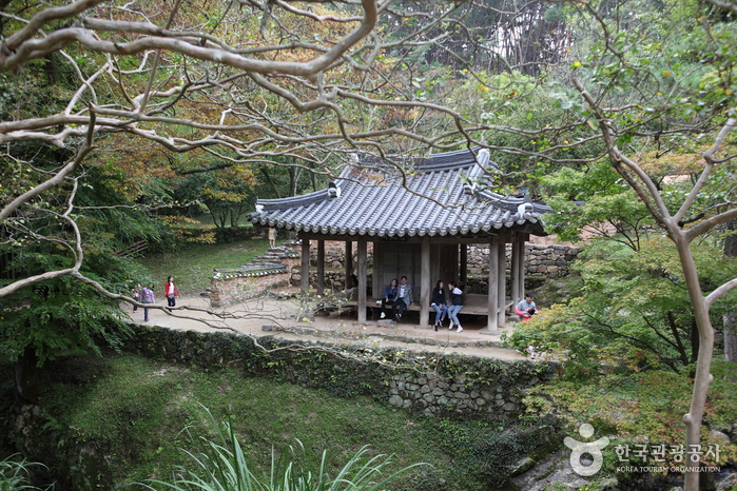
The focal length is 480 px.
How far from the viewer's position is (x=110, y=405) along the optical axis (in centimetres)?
1049

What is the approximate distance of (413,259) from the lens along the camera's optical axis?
487 inches

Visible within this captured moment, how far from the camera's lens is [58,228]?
10227 millimetres

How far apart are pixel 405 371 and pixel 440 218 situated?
3.47 meters

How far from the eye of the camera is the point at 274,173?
23938 mm

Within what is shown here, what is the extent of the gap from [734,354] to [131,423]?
39.8 ft

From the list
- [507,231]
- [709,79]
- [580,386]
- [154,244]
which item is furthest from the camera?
[154,244]

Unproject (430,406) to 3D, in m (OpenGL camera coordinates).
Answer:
(1.28, -3.30, -9.89)

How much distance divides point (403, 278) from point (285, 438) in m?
4.39

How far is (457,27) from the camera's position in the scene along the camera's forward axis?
5.11 meters

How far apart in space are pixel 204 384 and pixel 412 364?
202 inches

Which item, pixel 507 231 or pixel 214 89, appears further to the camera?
pixel 507 231

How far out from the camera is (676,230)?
3.17m

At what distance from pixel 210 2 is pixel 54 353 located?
829cm

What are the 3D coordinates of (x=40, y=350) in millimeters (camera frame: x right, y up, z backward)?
(-6702, -2144, -9844)

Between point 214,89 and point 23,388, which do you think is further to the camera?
point 23,388

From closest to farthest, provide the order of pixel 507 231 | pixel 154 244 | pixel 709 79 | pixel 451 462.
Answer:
pixel 709 79, pixel 451 462, pixel 507 231, pixel 154 244

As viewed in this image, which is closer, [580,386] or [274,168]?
[580,386]

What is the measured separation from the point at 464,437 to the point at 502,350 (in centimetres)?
203

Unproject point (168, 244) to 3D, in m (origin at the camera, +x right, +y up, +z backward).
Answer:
(-8.89, 0.02, -21.38)

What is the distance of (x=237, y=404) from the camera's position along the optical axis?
34.7 ft

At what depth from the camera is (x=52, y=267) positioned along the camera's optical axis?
9.52 meters

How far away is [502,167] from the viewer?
17.8m
